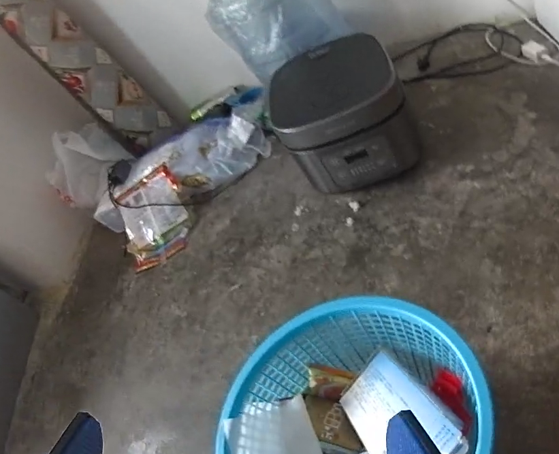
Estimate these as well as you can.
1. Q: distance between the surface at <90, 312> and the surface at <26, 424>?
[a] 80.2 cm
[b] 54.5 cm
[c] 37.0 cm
c
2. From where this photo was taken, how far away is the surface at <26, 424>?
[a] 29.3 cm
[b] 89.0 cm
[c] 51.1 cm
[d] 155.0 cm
b
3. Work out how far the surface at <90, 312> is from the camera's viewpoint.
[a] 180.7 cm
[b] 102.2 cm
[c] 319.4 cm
b
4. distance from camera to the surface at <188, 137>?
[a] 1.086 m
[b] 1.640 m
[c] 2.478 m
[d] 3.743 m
a
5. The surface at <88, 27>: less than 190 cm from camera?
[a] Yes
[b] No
a
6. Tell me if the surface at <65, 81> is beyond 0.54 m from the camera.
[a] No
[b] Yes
b
